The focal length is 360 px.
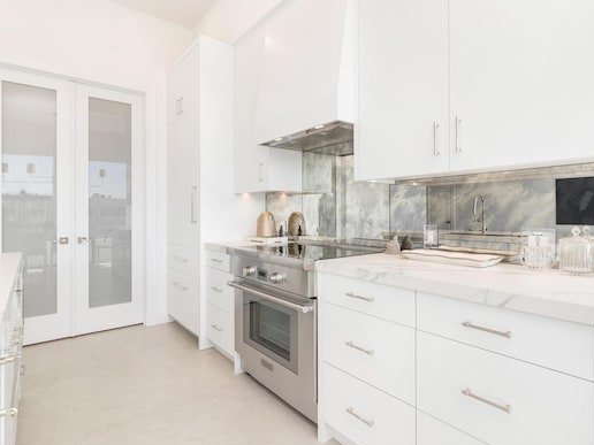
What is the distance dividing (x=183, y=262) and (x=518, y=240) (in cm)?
267

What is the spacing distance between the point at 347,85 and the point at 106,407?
2.31 m

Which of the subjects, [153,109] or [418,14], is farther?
[153,109]

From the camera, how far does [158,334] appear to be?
349 centimetres

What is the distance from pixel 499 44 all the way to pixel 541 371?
115 cm

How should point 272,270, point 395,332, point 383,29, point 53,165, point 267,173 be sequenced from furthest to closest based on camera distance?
point 53,165 → point 267,173 → point 272,270 → point 383,29 → point 395,332

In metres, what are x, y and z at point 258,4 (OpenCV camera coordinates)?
(-0.30, -1.70, 2.83)

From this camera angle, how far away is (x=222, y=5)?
337 cm

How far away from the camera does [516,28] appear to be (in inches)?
50.4

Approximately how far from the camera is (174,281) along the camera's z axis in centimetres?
357

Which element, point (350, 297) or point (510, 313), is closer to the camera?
point (510, 313)

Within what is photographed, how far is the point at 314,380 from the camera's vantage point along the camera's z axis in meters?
1.84

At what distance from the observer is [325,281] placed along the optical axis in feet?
5.84

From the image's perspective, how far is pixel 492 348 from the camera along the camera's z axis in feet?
3.66

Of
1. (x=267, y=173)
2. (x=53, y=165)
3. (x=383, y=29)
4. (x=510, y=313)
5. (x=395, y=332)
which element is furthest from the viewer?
(x=53, y=165)

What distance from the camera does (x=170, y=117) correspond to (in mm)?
3660

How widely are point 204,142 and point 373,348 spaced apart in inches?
88.1

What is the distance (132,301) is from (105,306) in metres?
0.24

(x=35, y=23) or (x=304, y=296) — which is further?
(x=35, y=23)

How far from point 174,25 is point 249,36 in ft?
4.76

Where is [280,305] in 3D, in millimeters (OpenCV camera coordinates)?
(-91, 465, 2059)

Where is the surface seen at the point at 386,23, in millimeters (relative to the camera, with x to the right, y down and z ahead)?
(441, -980, 1762)

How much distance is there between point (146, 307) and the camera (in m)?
3.73
